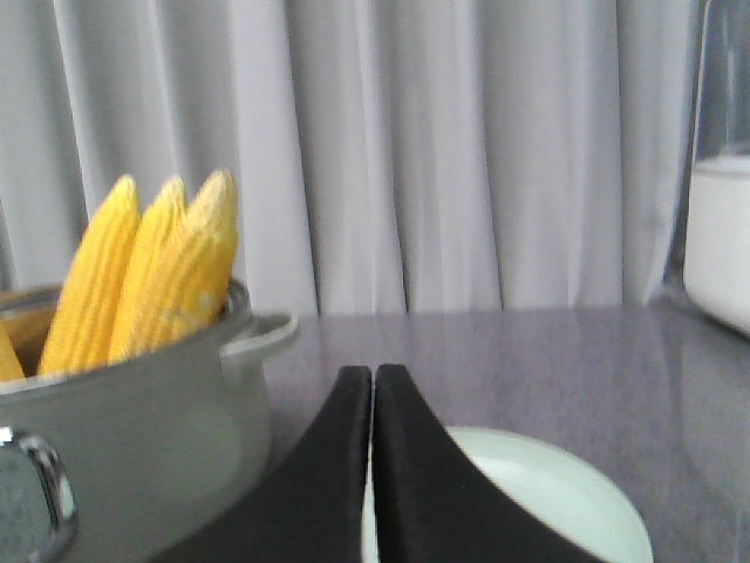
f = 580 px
[request] Sideways distance, fingertips to the light green plate?
[reply] 11.2 centimetres to the right, more or less.
[request] Would you say the corn at pixel [76, 346] is less than 20 centimetres from the gripper's fingertips?
[reply] no
[request] gripper pushed 30 centimetres where it points... still short of the light green plate?
[reply] no
